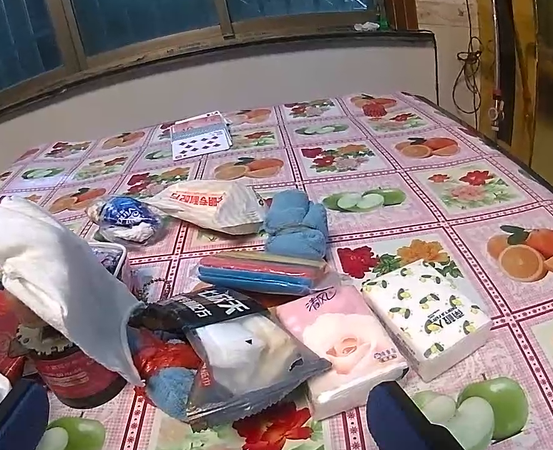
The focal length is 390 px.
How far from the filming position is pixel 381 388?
10.2 centimetres

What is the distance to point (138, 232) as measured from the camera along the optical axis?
0.34m

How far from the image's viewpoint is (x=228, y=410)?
0.16 meters

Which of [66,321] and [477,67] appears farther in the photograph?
[477,67]

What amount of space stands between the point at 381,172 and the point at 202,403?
35.7 centimetres

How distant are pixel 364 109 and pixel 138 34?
3.831 ft

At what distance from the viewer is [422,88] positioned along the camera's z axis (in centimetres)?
140.5

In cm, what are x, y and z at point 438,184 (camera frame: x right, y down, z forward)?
(18.1, -4.8, 40.1)

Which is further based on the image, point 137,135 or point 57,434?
point 137,135

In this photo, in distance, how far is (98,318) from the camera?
0.17 metres

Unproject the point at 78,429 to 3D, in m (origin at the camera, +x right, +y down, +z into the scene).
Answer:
(-0.115, 0.122, 0.183)

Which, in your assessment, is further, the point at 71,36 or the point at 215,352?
the point at 71,36

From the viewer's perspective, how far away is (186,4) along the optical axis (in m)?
1.34

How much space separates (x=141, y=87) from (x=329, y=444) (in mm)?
1435

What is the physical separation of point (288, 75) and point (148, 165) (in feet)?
3.15

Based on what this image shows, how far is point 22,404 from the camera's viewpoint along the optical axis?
0.07 meters

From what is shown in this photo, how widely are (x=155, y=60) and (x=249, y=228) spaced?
1215 mm

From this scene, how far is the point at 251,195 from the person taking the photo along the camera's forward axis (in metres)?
0.35

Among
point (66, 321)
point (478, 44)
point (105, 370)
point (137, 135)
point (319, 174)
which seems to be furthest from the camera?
point (478, 44)

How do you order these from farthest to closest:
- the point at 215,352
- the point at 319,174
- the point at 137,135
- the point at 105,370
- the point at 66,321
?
the point at 137,135 → the point at 319,174 → the point at 105,370 → the point at 215,352 → the point at 66,321

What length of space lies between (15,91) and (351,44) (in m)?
1.44

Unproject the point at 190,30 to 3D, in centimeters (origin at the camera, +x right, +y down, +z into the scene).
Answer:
(-31.2, -79.4, 138.9)

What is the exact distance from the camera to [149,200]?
0.36m
